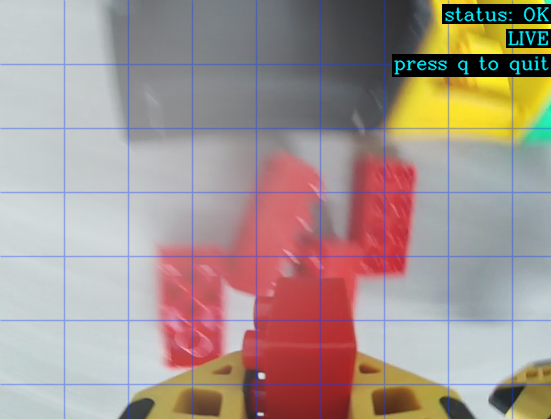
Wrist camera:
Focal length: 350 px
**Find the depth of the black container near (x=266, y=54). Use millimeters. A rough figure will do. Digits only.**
172

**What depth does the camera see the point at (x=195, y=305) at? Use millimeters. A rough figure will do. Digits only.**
152

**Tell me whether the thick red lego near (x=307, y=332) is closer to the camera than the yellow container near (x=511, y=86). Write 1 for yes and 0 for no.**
1

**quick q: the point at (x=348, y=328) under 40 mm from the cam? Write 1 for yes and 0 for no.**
0

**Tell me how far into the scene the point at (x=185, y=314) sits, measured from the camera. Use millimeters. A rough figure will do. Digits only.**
151

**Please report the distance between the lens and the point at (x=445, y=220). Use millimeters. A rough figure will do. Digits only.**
217

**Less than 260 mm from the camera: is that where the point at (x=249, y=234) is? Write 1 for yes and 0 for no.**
1

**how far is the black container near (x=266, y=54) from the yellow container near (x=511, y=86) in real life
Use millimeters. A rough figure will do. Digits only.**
166

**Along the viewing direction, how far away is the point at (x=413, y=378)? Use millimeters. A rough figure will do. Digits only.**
69

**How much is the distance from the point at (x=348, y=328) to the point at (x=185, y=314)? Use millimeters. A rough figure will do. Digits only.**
104

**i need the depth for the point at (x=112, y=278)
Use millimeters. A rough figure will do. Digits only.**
161

